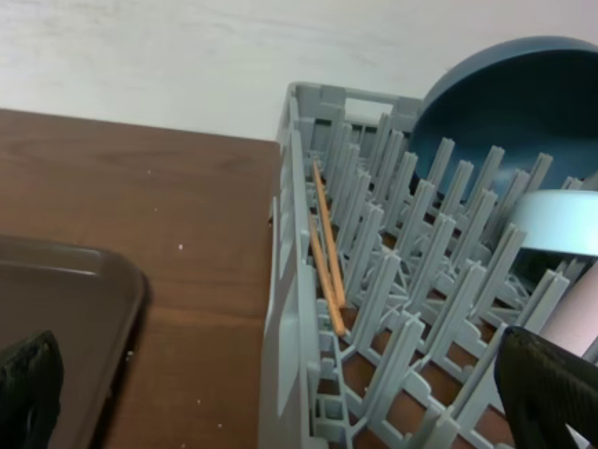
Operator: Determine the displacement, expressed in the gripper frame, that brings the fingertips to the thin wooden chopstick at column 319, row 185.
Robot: Go 5.4 cm right, 11.6 cm down and 38.7 cm forward.
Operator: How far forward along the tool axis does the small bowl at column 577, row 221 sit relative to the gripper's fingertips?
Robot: Looks like 21.9 cm.
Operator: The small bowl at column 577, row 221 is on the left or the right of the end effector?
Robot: right
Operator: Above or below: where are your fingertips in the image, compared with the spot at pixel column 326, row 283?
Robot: The fingertips appear below the spot at pixel column 326, row 283 in the image.
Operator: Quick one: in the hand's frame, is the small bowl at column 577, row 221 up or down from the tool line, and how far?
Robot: The up/down move of the end effector in its own frame that lines it up with the small bowl at column 577, row 221 is 7.5 cm down.
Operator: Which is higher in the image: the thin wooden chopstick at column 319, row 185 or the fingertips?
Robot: The thin wooden chopstick at column 319, row 185 is higher in the image.
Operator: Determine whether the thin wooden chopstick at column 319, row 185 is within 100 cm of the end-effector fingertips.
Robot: Yes
